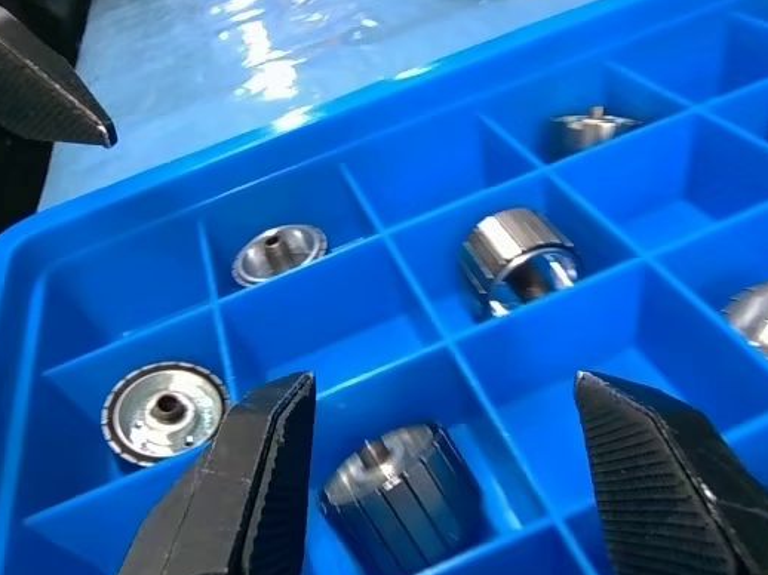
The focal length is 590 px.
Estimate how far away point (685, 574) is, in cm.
6.8
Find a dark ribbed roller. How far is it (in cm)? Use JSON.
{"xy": [399, 509], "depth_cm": 13.1}
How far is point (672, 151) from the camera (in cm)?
18.1
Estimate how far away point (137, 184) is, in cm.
18.3
